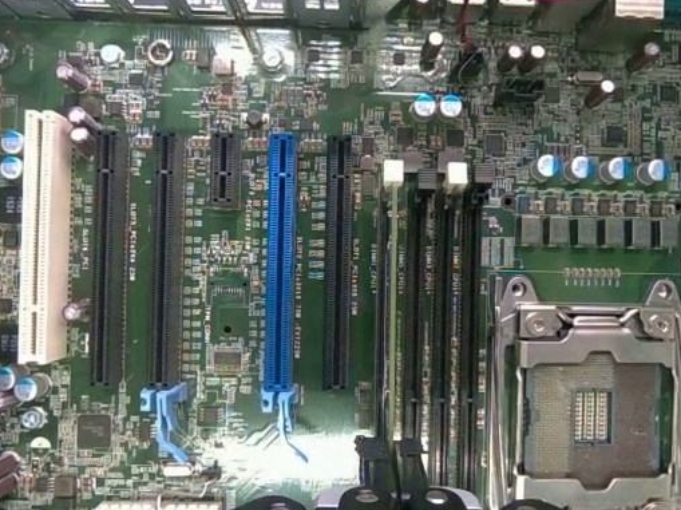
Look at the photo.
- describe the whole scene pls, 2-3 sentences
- The camera looks down on a green computer motherboard. Long expansion slots in white, black and blue fill the left and middle, with upright memory slots to their right and a metal-framed CPU socket at the lower right. Dark gripper parts show along the bottom edge.
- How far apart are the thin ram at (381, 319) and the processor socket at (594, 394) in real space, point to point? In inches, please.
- It comes to 3.3 inches.
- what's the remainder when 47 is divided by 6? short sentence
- The remainder is 5.
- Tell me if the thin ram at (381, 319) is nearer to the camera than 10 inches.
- Yes
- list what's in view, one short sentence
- A green circuit board with expansion slots, memory slots, capacitors, chips and a CPU socket, plus parts of a gripper.
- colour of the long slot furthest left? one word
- White
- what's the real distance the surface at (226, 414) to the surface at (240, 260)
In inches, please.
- Estimated: 2.2 inches.
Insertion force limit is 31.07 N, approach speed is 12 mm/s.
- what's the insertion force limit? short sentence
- The insertion force limit is 31.07 N.
